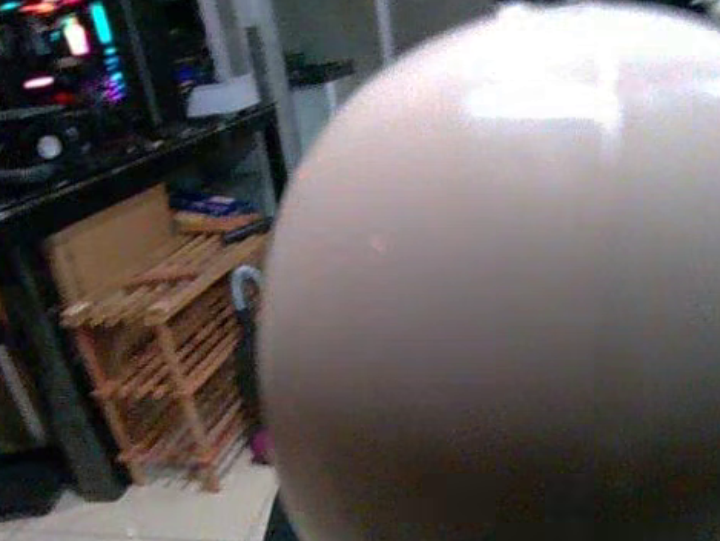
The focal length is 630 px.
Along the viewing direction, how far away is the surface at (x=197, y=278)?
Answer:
Around 128.5 centimetres.
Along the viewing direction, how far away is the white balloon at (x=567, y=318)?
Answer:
Around 6.0 centimetres.
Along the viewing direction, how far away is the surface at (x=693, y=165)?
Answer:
Around 6.4 centimetres.
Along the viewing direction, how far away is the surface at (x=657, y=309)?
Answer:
Around 5.9 centimetres.
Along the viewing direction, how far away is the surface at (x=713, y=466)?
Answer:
Around 6.1 centimetres.
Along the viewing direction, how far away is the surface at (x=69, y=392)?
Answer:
Around 126.2 centimetres.
